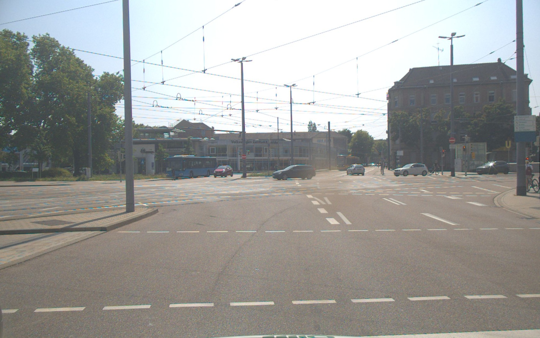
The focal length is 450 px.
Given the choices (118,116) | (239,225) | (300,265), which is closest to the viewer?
(300,265)

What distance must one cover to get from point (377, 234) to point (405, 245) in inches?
63.5

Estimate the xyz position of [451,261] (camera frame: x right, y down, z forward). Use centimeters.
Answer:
(292, 149, 747)

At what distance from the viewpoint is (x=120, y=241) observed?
919 centimetres

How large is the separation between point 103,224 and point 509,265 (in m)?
8.85

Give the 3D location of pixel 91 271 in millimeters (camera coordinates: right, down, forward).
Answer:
(-2734, 1493, 6775)

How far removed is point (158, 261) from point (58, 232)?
14.6ft

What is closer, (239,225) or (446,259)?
(446,259)

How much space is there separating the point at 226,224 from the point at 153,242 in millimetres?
3146

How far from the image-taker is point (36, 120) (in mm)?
62555

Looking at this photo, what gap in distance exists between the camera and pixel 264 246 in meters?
8.82

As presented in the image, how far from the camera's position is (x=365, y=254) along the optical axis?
8077mm

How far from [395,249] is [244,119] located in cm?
4792

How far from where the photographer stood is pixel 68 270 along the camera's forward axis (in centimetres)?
667

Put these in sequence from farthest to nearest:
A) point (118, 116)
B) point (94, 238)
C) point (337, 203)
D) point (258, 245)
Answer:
point (118, 116), point (337, 203), point (94, 238), point (258, 245)

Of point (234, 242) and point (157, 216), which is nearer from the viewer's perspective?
point (234, 242)

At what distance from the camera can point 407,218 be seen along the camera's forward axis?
44.6ft

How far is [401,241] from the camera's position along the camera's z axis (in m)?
9.52

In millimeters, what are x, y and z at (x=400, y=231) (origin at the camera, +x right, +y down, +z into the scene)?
(3057, 1512, 10967)

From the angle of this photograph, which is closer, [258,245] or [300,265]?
[300,265]

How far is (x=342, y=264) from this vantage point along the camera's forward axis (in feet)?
23.2

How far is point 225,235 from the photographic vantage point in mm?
10166

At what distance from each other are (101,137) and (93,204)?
184ft
